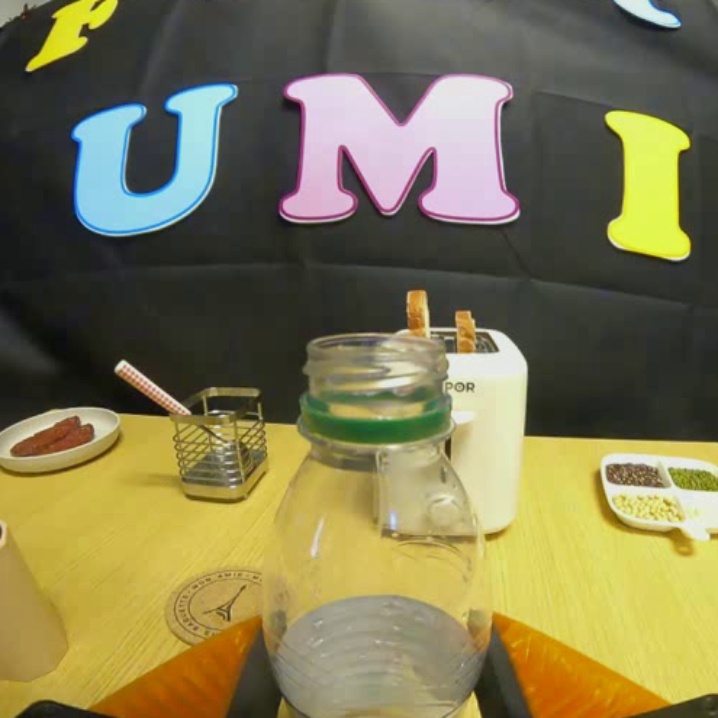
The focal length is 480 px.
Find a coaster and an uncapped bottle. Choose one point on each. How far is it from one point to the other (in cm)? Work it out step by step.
Coaster: at (211, 605), depth ≈ 28.2 cm
Uncapped bottle: at (376, 567), depth ≈ 9.2 cm
Difference in the image plane ≈ 15.2 cm
Depth difference = 28.2 - 9.2 = 19.0 cm
Distance = √(difference in the image plane² + depth difference²) = √(15.2² + 19.0²) = 24.3 cm
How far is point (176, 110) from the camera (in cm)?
56.5
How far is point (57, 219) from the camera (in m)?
0.643
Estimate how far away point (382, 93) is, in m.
0.543
